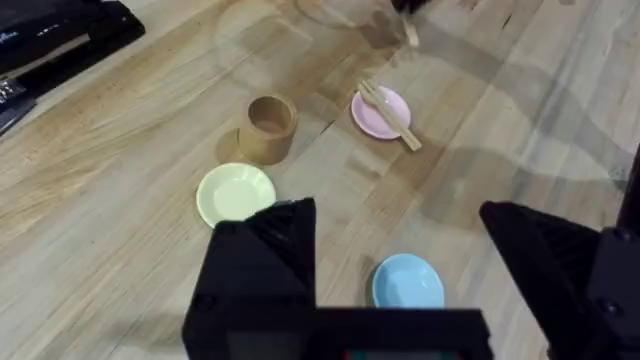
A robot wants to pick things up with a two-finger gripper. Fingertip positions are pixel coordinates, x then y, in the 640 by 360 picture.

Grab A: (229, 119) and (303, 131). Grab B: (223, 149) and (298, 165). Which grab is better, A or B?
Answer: A

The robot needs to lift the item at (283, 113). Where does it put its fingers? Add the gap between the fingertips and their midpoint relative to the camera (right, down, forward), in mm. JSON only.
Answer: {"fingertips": [[229, 124], [302, 138]], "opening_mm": 80, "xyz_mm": [-55, -57, 395]}

